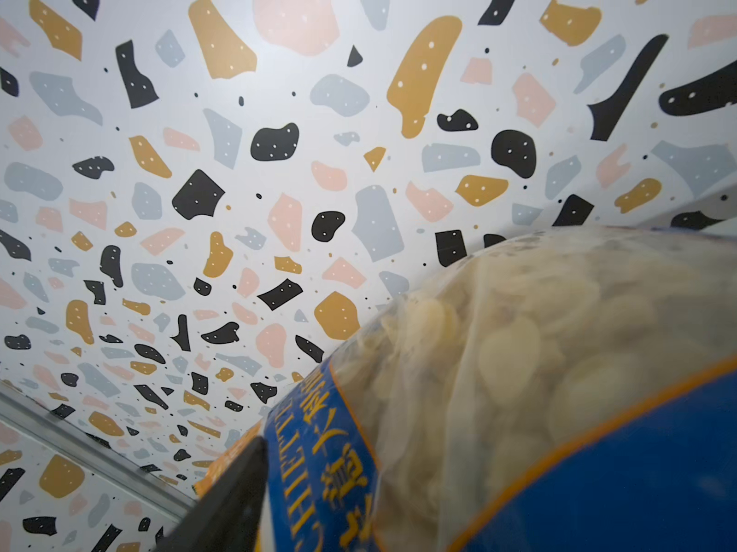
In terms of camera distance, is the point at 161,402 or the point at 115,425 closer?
the point at 161,402

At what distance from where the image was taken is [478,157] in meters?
0.252

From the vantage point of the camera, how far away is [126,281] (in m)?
0.370

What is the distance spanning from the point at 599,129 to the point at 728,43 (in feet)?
0.248

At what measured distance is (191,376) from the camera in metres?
0.451

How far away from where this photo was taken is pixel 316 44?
22.9 cm

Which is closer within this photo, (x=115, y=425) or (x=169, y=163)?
(x=169, y=163)

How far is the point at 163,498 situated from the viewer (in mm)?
636

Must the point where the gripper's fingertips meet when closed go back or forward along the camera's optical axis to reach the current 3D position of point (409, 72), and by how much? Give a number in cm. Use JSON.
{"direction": "forward", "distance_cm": 13.5}

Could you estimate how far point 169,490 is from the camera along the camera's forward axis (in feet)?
2.112

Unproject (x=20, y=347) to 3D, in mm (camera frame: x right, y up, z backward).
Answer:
(-505, -97, -456)

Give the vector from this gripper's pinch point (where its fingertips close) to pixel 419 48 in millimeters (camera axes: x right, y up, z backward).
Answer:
(37, 202, -126)

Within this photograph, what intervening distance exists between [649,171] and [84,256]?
558 millimetres

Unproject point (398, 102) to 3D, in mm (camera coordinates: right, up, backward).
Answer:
(24, 126, -240)

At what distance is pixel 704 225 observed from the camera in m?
0.252

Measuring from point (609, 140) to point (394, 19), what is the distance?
0.180m

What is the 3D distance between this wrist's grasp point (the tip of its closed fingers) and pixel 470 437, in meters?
0.035

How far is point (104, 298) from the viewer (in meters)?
0.388

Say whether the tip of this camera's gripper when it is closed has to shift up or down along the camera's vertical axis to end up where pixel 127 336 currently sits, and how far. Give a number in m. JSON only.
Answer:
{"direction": "down", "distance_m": 0.025}

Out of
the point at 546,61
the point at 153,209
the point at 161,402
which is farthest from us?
the point at 161,402

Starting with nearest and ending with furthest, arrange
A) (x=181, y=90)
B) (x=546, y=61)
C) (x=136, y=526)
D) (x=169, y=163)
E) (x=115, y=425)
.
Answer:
(x=546, y=61) → (x=181, y=90) → (x=169, y=163) → (x=115, y=425) → (x=136, y=526)

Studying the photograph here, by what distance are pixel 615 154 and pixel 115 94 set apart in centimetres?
41.0

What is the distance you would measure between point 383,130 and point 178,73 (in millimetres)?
170

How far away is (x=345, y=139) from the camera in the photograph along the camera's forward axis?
10.24 inches

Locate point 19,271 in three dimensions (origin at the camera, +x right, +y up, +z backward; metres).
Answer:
(-0.423, 0.005, -0.380)

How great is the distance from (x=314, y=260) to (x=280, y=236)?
41mm

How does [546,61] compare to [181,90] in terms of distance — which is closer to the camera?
[546,61]
